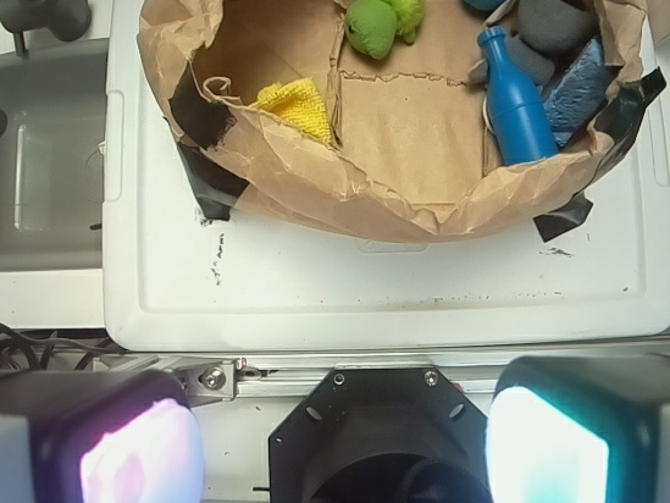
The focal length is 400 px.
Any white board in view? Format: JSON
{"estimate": true}
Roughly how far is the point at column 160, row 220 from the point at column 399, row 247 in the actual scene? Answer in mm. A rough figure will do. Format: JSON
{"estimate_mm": 168}
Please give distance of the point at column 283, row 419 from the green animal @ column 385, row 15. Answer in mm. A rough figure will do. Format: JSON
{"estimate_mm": 275}
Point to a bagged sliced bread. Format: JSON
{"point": null}
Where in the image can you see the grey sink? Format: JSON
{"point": [18, 172]}
